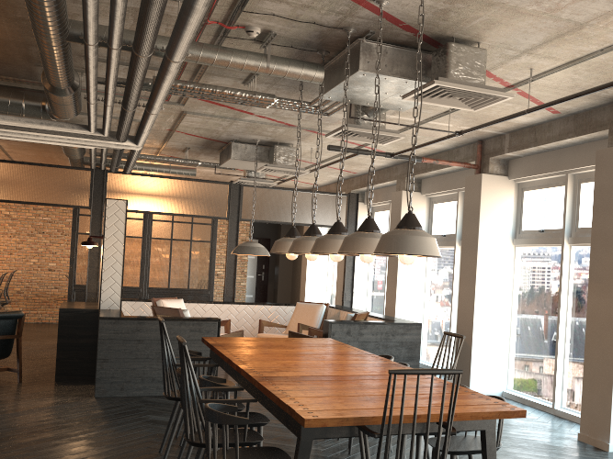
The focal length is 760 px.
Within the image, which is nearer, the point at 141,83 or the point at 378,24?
the point at 378,24

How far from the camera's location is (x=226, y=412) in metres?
4.26

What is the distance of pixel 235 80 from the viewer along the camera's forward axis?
7.34 meters

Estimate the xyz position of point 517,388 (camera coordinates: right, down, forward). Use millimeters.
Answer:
(2478, 1894, 8733)

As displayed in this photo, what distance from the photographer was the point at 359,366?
17.5ft

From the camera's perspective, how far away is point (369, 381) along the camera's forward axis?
466 cm

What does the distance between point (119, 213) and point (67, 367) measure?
185 centimetres

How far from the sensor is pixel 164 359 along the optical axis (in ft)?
19.3

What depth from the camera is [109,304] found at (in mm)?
9659

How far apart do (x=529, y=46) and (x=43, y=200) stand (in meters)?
8.96

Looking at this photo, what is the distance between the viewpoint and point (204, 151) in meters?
12.5

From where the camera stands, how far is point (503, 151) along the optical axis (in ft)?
28.4

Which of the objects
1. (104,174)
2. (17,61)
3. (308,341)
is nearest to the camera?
(308,341)

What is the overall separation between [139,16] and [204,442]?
2.31 m

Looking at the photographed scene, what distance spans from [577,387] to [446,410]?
14.5ft

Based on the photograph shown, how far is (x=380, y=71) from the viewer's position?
557cm

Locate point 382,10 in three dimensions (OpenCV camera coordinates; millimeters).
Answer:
(467, -1330, 4748)

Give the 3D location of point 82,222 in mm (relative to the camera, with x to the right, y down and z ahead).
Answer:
(-3471, -83, 13579)

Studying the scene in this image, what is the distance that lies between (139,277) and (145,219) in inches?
38.2

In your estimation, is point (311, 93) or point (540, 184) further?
point (540, 184)

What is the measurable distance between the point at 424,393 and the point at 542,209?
491 cm

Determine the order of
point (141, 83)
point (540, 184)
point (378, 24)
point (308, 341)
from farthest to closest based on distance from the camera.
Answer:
point (540, 184) > point (308, 341) > point (141, 83) > point (378, 24)

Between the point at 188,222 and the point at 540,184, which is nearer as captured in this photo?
the point at 540,184
